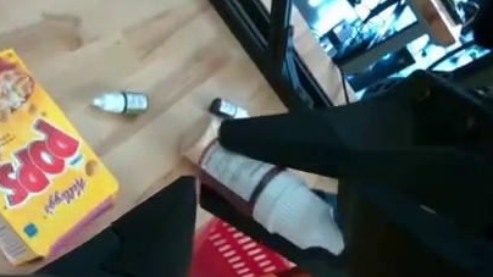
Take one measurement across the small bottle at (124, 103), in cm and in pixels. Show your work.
Physical span ≈ 4.7 cm
Edge pixels: (93, 103), (148, 103)
Apparent span = 148 - 93 = 55 px
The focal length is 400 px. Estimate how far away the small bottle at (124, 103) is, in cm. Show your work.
Depth = focal length * physical span / apparent span = 400 * 4.7 / 55 = 34.2 cm
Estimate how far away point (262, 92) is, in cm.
50.6
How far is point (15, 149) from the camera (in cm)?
24.3
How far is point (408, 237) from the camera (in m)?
0.07
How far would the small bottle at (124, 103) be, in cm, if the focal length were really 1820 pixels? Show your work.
Depth = focal length * physical span / apparent span = 1820 * 4.7 / 55 = 155.5 cm
